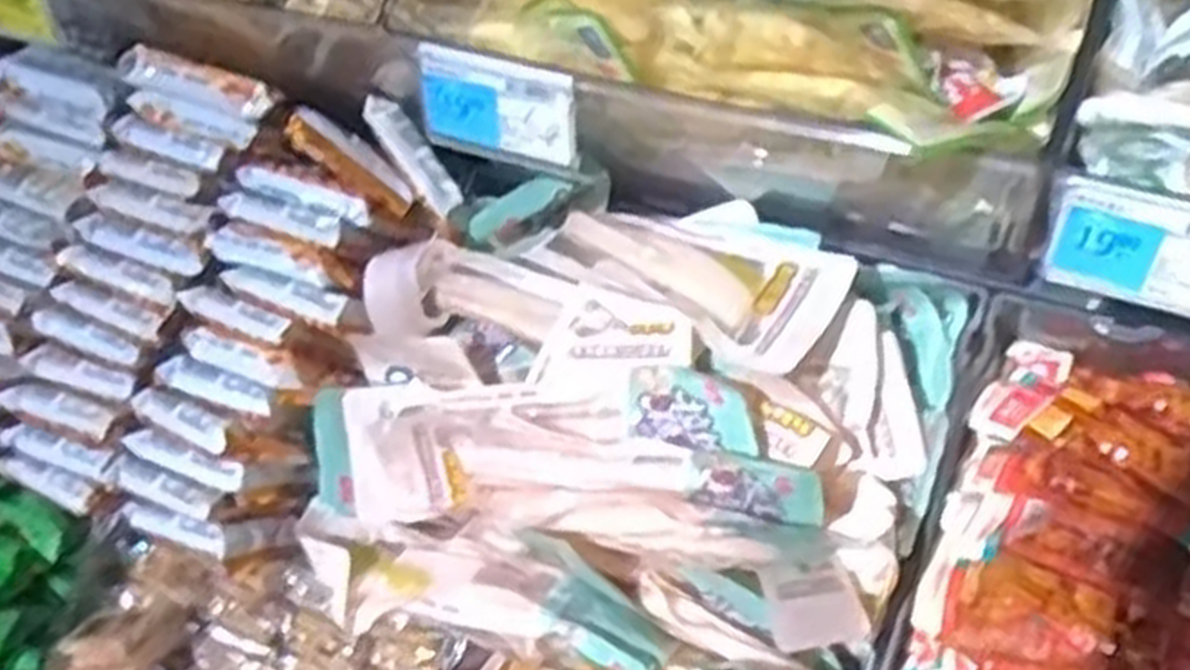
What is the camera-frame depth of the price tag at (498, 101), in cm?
55.8
